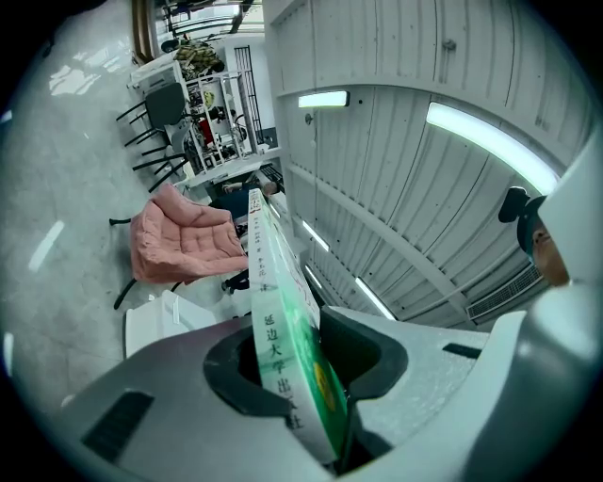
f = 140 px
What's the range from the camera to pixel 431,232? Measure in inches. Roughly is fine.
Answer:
59 inches
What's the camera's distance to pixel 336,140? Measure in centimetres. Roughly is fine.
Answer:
224 centimetres
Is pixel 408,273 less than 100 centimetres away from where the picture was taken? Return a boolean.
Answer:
false
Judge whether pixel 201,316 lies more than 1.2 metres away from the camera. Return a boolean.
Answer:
false
